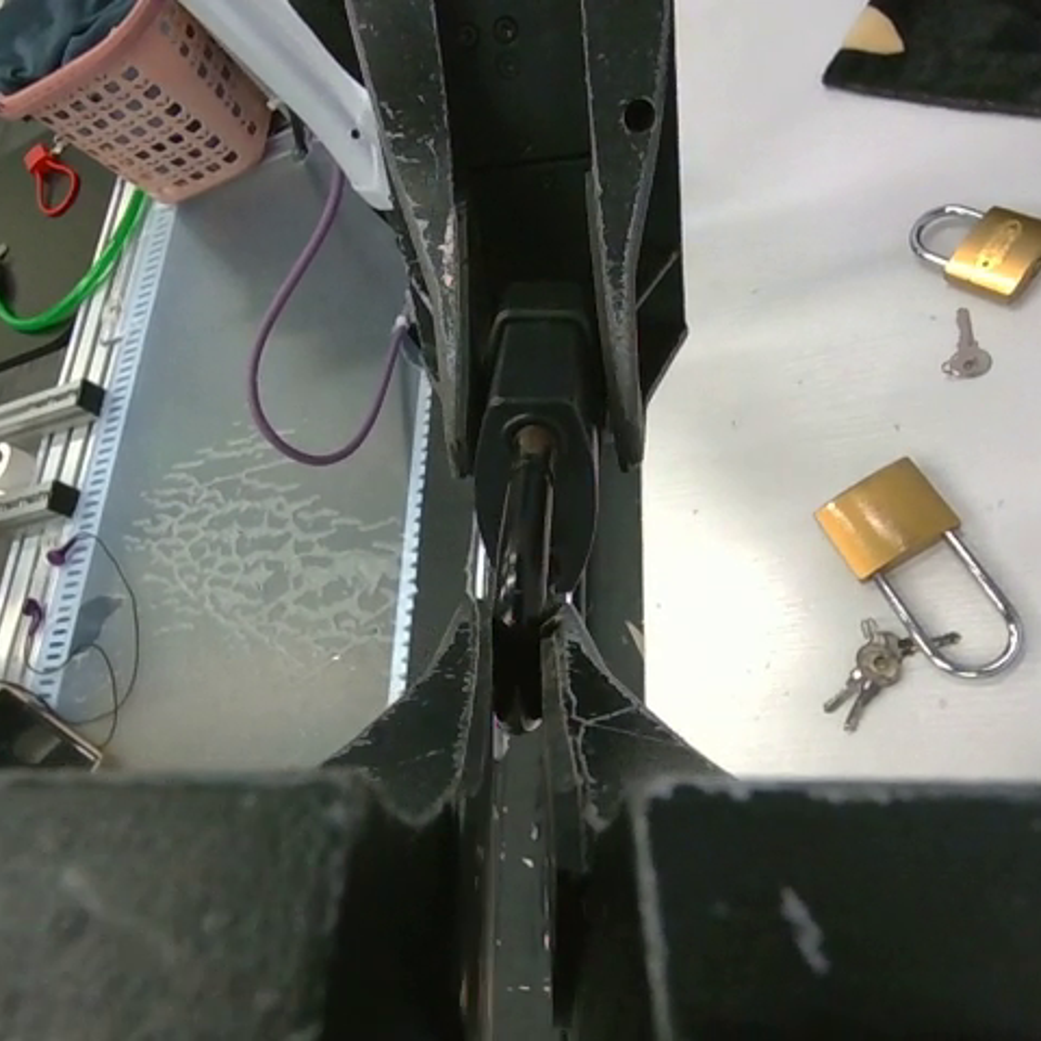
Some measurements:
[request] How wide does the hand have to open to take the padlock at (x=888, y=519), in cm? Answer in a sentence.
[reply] The real width of the padlock at (x=888, y=519) is roughly 4.7 cm.
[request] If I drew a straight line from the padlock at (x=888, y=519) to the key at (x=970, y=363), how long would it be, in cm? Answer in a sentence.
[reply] The padlock at (x=888, y=519) and the key at (x=970, y=363) are 10.4 cm apart.
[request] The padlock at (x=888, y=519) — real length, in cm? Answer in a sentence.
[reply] The longest side of the padlock at (x=888, y=519) is approximately 11.2 cm.
